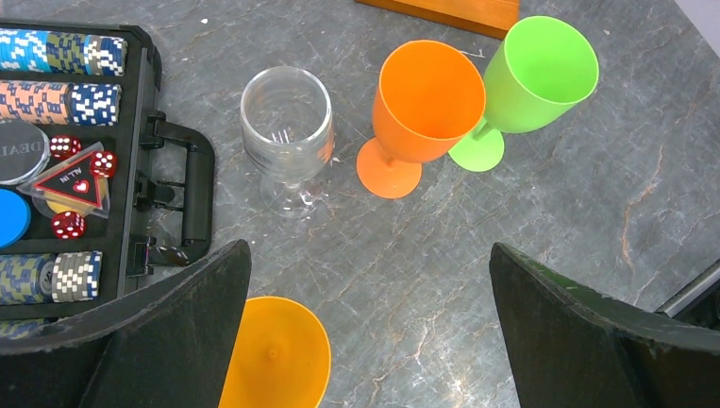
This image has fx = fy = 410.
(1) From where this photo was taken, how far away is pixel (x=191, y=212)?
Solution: It's 39.5 centimeters away.
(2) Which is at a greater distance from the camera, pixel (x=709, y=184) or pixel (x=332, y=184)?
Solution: pixel (x=709, y=184)
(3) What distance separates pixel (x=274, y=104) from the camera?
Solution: Looks like 29.0 centimeters.
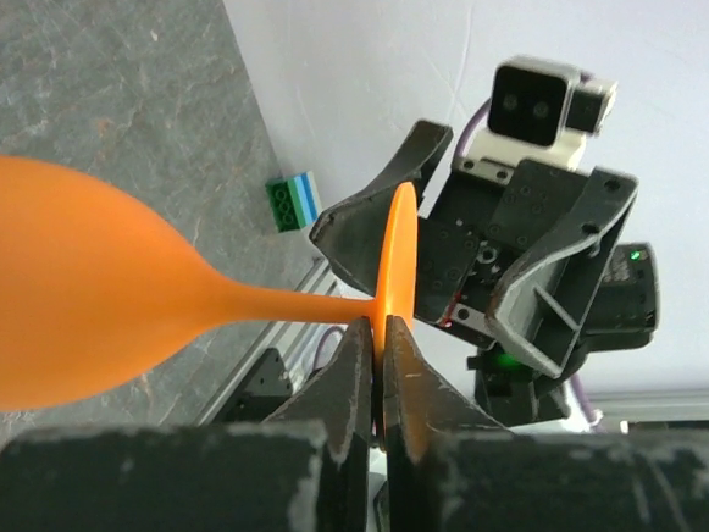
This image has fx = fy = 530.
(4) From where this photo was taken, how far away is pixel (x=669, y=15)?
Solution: It's 52.9 centimeters away.
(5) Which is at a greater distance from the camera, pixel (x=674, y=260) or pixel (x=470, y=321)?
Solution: pixel (x=674, y=260)
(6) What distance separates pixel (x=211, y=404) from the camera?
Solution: Looks like 52.6 centimeters.
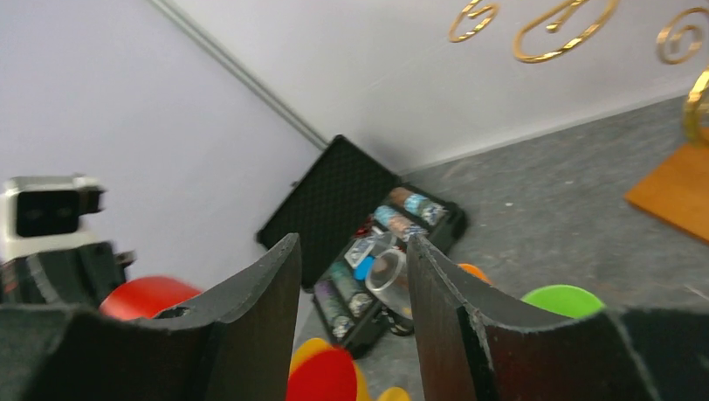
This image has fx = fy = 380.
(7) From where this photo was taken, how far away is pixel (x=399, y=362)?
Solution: It's 59.4 centimeters away.
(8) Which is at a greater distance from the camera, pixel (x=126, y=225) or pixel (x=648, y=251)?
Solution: pixel (x=126, y=225)
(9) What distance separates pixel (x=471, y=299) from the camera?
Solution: Looks like 8.3 centimeters.
